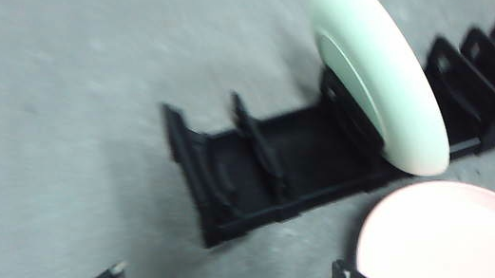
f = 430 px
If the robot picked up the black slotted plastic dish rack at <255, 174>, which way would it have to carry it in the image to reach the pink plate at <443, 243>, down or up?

Down

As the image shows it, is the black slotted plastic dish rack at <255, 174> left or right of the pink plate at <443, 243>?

Left

